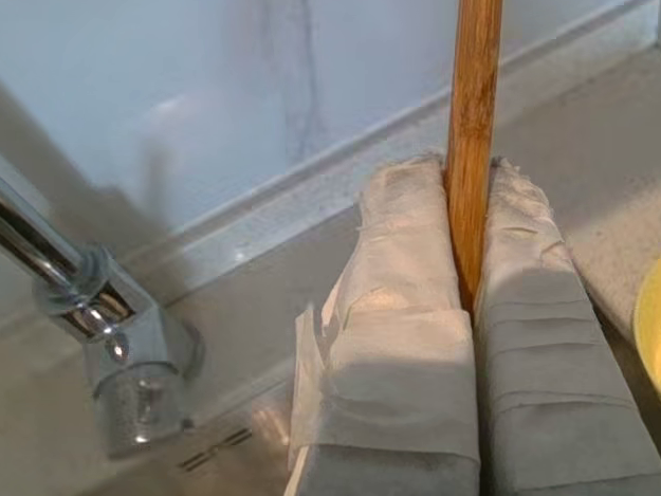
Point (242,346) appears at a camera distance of 45.1 centimetres.
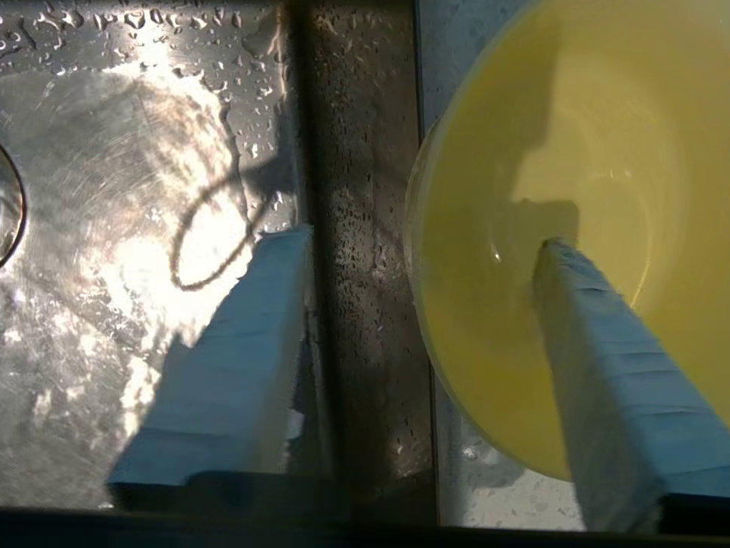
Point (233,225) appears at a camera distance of 36.3 centimetres.
